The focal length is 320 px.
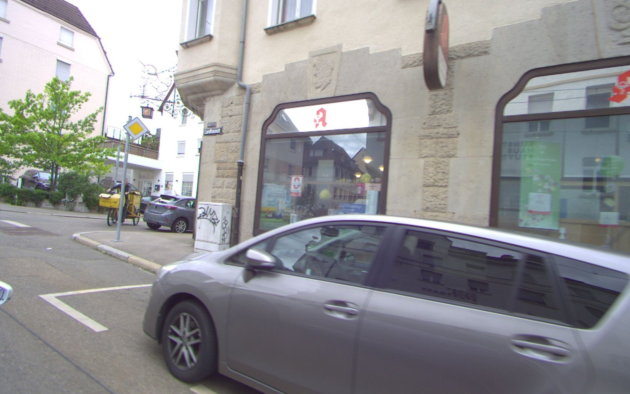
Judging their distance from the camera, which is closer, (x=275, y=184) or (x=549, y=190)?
(x=549, y=190)

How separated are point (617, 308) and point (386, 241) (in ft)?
6.71

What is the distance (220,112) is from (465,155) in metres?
5.70

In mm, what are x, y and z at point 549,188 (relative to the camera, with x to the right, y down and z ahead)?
(3385, -244, 4697)

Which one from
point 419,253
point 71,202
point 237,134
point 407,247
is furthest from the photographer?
point 71,202

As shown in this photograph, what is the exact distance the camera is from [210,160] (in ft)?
26.4

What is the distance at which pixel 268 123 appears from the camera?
7.17 metres

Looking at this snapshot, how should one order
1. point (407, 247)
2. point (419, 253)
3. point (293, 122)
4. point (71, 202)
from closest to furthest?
point (407, 247), point (419, 253), point (293, 122), point (71, 202)

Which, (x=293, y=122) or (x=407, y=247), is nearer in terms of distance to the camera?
(x=407, y=247)

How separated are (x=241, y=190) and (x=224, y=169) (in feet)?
2.76

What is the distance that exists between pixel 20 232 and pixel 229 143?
18.7 feet

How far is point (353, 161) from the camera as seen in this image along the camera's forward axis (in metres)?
11.3

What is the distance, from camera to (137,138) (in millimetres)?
8005

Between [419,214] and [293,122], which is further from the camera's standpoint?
[293,122]

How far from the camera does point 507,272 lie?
9.26 feet

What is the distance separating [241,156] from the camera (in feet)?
23.9

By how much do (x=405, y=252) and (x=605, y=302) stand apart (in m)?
1.88

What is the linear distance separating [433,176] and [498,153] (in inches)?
38.1

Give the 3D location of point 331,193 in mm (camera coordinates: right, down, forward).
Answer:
(314, -262, 6935)

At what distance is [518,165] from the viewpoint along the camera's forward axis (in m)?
5.04

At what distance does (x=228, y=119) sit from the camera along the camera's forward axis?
25.5 feet

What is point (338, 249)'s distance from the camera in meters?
3.82

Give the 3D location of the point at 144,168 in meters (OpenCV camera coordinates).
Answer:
(-16.16, -3.36, 30.35)
